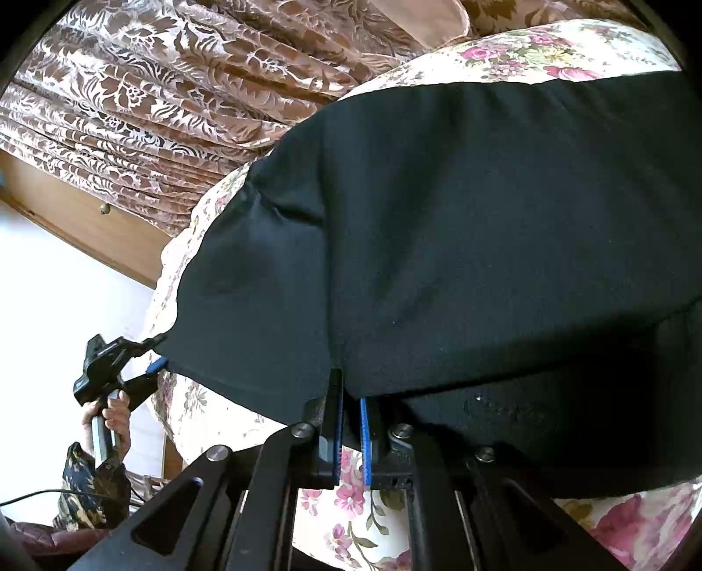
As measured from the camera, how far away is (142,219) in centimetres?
76.6

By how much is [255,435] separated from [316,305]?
0.101 meters

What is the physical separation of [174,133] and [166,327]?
46.8 centimetres

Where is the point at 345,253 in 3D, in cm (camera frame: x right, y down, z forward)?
(-0.2, -2.8, 14.6)

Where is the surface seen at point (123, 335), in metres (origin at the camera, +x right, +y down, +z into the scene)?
(-1.486, 0.198, 1.312)

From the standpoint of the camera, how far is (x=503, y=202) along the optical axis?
100 millimetres

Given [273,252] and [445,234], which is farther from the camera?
[273,252]

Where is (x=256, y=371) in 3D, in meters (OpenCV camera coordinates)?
(-0.067, 0.048, 0.185)

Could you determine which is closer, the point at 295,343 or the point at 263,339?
the point at 295,343

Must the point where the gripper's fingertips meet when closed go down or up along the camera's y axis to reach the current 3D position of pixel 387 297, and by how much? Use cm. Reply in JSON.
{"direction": "up", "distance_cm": 4.0}

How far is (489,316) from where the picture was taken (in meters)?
0.092

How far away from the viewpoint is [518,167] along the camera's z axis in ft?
0.320

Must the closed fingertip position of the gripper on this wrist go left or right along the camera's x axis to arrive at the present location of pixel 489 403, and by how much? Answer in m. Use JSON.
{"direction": "right", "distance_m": 0.049}

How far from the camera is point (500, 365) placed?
8.4 centimetres

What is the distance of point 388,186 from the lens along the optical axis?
0.135 metres

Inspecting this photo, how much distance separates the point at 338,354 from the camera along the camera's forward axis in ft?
0.443

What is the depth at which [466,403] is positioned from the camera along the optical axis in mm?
87

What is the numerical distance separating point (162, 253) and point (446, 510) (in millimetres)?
1211

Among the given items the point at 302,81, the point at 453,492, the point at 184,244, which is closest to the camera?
the point at 453,492

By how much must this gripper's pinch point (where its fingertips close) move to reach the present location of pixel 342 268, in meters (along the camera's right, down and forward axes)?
(-0.005, -0.056, 0.016)

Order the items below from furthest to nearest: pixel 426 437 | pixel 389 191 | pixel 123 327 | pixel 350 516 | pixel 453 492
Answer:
pixel 123 327, pixel 389 191, pixel 350 516, pixel 426 437, pixel 453 492

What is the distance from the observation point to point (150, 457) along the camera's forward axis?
3.845 feet

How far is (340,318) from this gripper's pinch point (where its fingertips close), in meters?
0.032

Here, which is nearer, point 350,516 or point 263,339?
point 350,516

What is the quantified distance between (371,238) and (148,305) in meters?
1.974

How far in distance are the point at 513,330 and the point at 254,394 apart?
6.72 inches

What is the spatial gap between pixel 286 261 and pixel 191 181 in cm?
68.5
